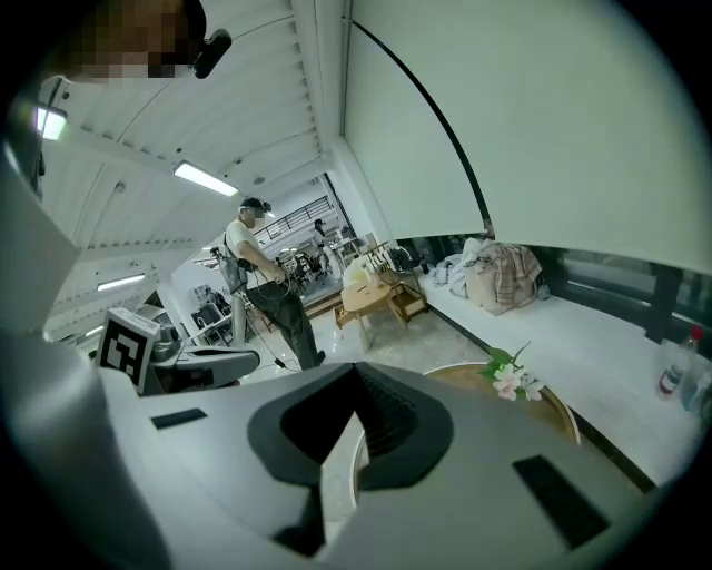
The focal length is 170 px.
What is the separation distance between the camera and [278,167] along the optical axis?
98.08 inches

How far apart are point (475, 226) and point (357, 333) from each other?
5.262 feet

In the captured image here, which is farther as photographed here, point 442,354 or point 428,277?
point 428,277

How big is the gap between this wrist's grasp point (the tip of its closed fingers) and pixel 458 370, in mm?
591

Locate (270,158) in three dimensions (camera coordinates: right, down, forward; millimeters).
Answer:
(-1346, -1936, 2145)

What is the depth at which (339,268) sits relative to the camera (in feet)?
12.864

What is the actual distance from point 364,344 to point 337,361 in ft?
1.085

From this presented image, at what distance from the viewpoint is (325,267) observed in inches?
180.47

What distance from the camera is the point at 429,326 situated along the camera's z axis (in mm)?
1457

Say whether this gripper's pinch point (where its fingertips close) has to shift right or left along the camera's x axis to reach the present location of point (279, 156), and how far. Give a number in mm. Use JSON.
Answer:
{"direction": "left", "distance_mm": 1228}

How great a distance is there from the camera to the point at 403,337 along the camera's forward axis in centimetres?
148.9

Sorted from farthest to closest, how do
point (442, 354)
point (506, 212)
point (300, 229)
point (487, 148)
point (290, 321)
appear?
1. point (300, 229)
2. point (290, 321)
3. point (442, 354)
4. point (506, 212)
5. point (487, 148)

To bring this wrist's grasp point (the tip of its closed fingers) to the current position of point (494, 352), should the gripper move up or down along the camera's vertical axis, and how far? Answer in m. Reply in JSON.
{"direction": "down", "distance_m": 0.122}

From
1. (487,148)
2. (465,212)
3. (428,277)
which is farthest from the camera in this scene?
(428,277)

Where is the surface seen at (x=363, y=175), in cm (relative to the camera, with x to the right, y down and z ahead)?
(9.4, -149.4, 214.8)

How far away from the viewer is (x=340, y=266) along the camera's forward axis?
389.0 centimetres

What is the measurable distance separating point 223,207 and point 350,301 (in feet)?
10.545

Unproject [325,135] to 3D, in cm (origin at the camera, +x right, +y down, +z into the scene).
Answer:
(-44.6, -209.9, 195.5)

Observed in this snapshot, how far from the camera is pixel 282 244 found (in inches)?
167.40

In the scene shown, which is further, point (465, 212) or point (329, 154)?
point (329, 154)

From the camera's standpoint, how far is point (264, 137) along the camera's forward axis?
164.8cm

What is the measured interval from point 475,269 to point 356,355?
1.283 m

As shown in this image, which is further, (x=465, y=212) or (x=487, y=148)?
(x=465, y=212)

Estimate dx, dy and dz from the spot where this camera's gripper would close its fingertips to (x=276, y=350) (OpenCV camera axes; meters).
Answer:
(-1.307, 1.073, 2.409)

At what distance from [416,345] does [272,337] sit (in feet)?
9.494

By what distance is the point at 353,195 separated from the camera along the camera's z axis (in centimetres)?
247.8

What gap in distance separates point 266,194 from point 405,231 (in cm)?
288.7
